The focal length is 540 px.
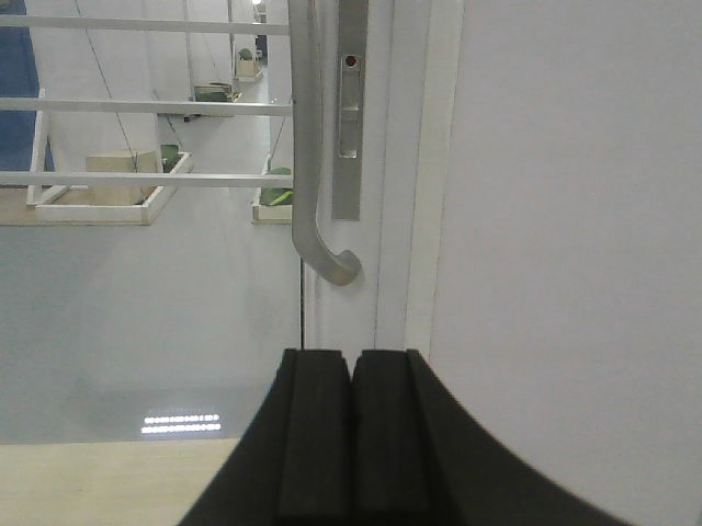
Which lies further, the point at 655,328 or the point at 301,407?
the point at 655,328

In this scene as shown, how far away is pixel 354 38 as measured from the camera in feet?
1.509

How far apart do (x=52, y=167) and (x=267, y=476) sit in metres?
0.498

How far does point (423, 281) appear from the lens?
1.825 feet

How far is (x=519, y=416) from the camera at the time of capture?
62.9 centimetres

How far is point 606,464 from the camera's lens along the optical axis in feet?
2.132

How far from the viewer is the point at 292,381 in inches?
3.95

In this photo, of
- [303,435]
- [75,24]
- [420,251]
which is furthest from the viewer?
[420,251]

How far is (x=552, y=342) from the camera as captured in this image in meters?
0.593

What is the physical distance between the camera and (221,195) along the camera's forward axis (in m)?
0.607

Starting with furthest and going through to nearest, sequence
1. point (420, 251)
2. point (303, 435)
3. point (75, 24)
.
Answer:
point (420, 251) > point (75, 24) > point (303, 435)

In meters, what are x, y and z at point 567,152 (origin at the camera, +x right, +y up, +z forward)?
(0.206, 0.086, 0.515)

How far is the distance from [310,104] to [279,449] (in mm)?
390

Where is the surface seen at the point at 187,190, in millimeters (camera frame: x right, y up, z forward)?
(-178, 59, 600)

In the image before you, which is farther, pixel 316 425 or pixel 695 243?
pixel 695 243

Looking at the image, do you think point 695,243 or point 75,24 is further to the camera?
point 695,243

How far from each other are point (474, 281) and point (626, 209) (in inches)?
6.34

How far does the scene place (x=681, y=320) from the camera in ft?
1.890

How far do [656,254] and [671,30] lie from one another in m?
0.213

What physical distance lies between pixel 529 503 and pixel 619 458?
685mm

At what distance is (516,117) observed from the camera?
1.646 feet

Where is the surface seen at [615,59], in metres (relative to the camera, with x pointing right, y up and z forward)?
(0.235, 0.163, 0.484)

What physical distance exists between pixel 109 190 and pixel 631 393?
23.83 inches
